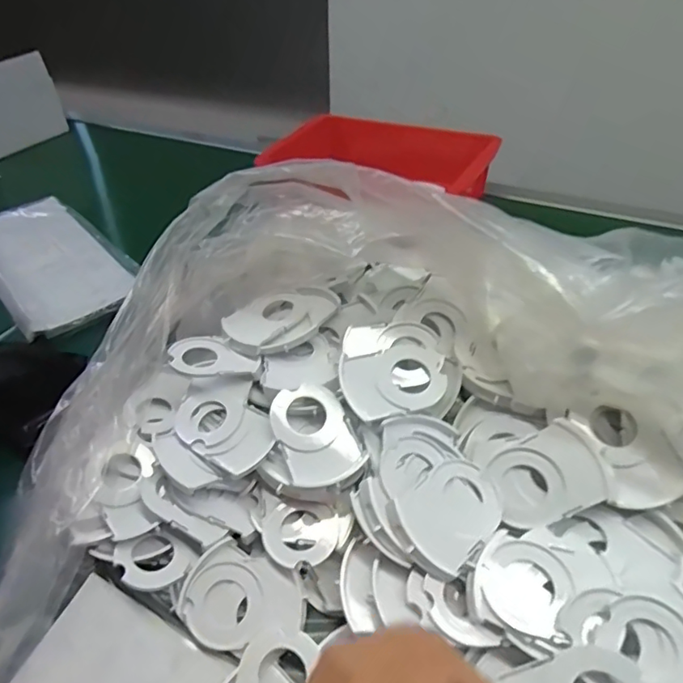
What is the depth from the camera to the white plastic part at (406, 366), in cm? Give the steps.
Edges: (338, 372), (460, 372)
True size across the line of sight ≈ 9.5 cm
Size in pixels = 460 - 338 = 122 px
Focal length ≈ 540 px
Distance = focal length × true size / size in pixels = 540 × 9.5 / 122 = 42.0 cm
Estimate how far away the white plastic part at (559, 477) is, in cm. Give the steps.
Edges: (501, 518), (604, 475)
True size across the line of sight ≈ 7.5 cm
Size in pixels = √((604 - 501)² + (518 - 475)²) = 112 px
Distance = focal length × true size / size in pixels = 540 × 7.5 / 112 = 36.2 cm
